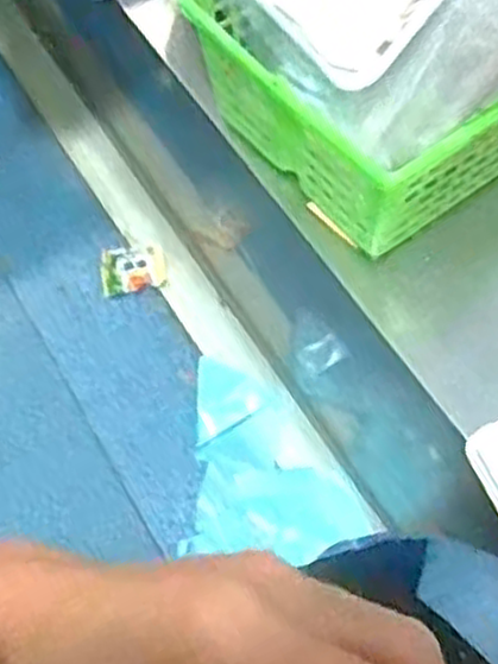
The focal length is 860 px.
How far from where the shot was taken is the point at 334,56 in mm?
536

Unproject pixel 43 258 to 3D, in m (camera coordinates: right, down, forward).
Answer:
(-0.264, -0.094, 1.111)

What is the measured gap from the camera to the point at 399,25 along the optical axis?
51.1 centimetres

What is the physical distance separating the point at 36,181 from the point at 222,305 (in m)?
0.310

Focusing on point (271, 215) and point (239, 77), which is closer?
point (239, 77)

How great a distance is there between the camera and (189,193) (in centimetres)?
109.2

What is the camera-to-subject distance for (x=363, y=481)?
99.1cm

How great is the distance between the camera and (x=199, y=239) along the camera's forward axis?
3.562 feet

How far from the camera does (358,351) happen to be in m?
0.964

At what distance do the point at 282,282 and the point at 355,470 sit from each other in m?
0.237

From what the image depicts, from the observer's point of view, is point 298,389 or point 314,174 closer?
point 314,174

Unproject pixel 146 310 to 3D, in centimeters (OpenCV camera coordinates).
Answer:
(-12.2, -2.5, 103.4)

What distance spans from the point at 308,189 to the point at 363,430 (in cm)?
45.2

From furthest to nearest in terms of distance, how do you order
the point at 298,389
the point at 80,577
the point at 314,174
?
the point at 298,389
the point at 314,174
the point at 80,577

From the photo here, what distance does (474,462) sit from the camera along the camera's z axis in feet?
1.637

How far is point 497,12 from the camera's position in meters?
0.446

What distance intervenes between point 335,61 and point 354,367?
48.8cm

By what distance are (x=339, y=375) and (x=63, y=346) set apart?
0.339 metres

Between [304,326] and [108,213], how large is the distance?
0.305m

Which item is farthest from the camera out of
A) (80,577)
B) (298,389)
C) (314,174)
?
(298,389)

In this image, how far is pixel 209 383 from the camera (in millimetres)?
937

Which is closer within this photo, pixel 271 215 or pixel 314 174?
pixel 314 174

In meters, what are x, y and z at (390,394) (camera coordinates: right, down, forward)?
(0.161, 0.072, 0.972)
